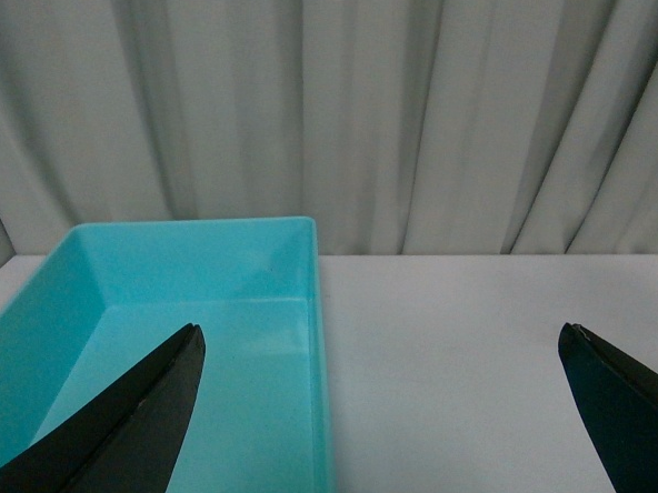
- Is the teal bin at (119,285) on the left or right of the gripper as seen in the photo?
- Left.
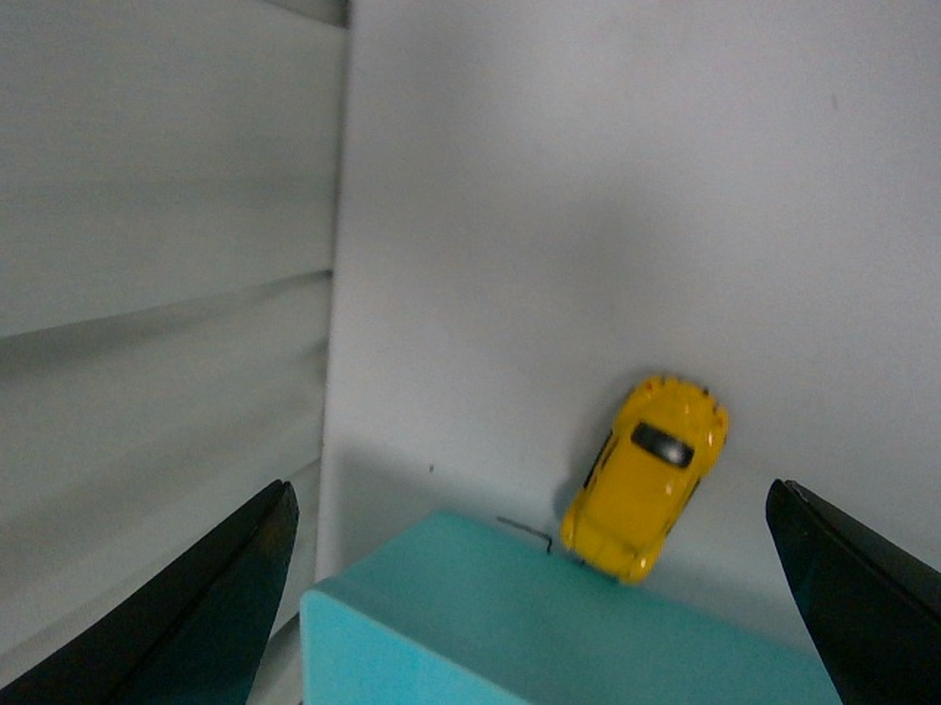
- Is the teal bin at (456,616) on the left or right of the gripper as seen in the photo?
- Left.
